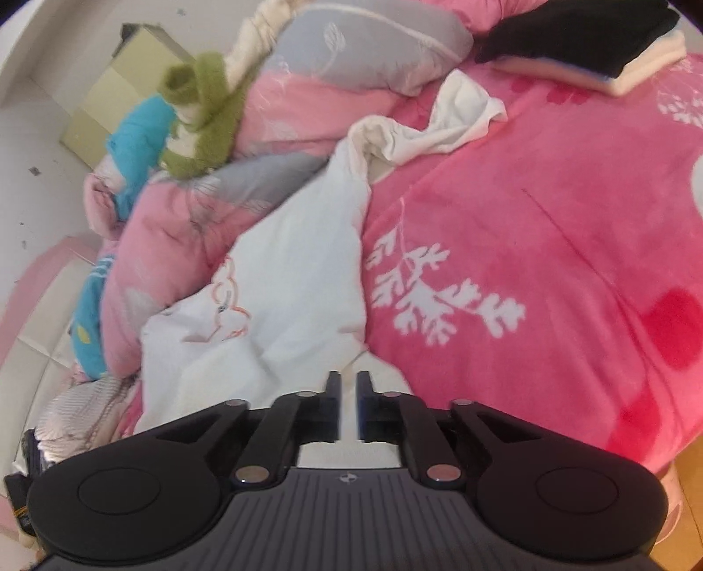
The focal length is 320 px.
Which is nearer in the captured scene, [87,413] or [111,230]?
[87,413]

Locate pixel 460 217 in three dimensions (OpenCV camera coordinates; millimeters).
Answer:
(100, -76, 280)

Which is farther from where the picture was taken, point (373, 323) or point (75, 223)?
point (75, 223)

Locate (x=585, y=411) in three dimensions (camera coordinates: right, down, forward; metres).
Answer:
(0.128, 0.059, 0.138)

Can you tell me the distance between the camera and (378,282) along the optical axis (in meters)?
0.303

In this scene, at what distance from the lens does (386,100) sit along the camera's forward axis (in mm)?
506

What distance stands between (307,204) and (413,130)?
0.580ft

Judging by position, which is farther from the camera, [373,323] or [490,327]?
[373,323]

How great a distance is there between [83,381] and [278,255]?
2.875ft

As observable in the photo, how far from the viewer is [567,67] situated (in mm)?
248

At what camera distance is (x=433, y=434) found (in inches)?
2.98

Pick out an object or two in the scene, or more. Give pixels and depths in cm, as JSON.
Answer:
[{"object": "cream garment", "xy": [439, 123], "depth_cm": 37.2}]

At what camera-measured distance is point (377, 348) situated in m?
0.263

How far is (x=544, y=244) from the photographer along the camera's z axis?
207mm

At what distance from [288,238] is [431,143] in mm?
222

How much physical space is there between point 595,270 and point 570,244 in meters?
0.031

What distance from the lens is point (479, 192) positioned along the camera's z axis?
28.2cm

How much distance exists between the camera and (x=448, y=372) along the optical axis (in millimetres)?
211
